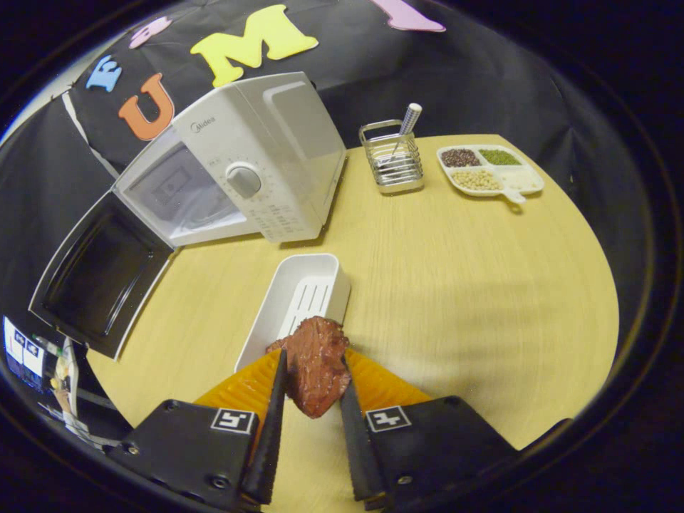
So is point <284, 268> further from the camera than 300 mm, would you say?

No.

In this image, is the white tray at <300, 300> over 600 mm away from the camera?

No.

In the actual world, the white tray at <300, 300> is how far from the food at <315, 364>? I need it in millimetres.

Around 133 mm.

Depth estimate for the food at <315, 364>, please. I need it in millimetres.

Around 115 mm.

Quick one: depth of point <261, 211>? I need it in millimetres.

266 mm.

Depth-wise, which is further back, point <407, 365> or point <396, 279>?

That would be point <396, 279>.

Range to point <412, 261>? I need it in millimetres.

It's about 265 mm away.

